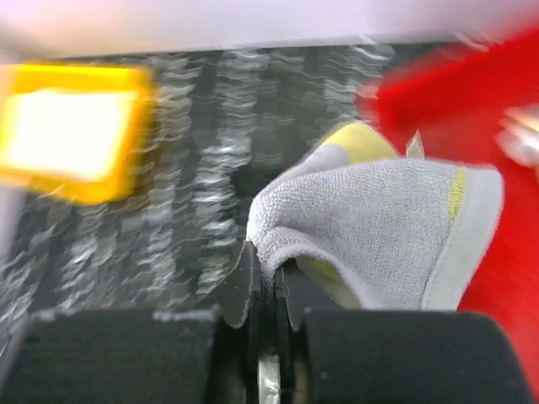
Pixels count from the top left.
(1) you're the gripper. is the grey towel located at (x=370, y=219) less than 9.1 centimeters from your fingertips?
Solution: yes
